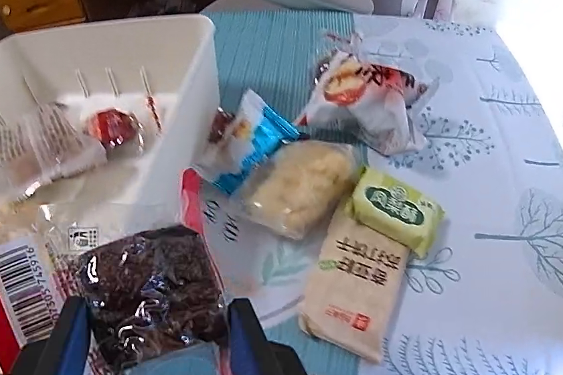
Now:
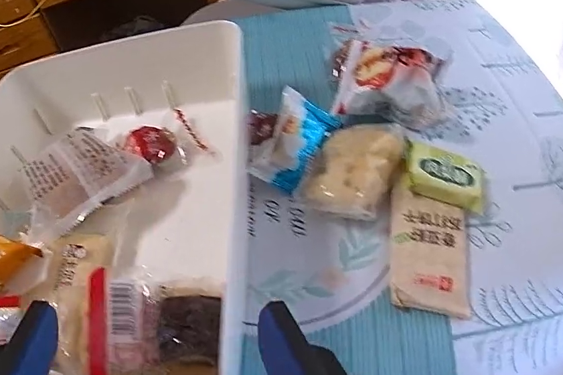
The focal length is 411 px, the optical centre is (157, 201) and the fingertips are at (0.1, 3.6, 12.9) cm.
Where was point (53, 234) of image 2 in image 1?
[6, 200]
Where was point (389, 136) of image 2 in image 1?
[340, 157]
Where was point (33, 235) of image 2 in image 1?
out of view
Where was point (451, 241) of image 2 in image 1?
[382, 279]
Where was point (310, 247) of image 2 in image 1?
[238, 254]
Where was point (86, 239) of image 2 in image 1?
[34, 209]
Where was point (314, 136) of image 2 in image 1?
[265, 144]
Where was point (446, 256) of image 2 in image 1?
[371, 294]
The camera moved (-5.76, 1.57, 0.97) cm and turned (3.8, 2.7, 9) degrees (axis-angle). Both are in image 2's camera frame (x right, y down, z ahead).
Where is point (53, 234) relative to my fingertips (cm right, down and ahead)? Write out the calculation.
In image 1: (6, 200)
Lens distortion: too large to triangulate
Depth by eye ≈ 29.7 cm
Right of the camera ≈ -7.7 cm
Down from the camera ≈ 2.5 cm
From the fingertips = (right, down, depth) - fingertips = (-7.7, 2.5, 29.7) - (0.1, 3.6, 12.9) = (-7.8, -1.1, 16.8) cm
Is that point where the fingertips would close? no
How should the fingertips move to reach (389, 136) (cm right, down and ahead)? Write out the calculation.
In image 1: (340, 157)
Lens distortion: too large to triangulate
Depth by eye ≈ 25.0 cm
Right of the camera ≈ 16.1 cm
Down from the camera ≈ -4.5 cm
From the fingertips = (right, down, depth) - fingertips = (16.1, -4.5, 25.0) - (0.1, 3.6, 12.9) = (16.0, -8.1, 12.1) cm
Is that point where the fingertips would close? no
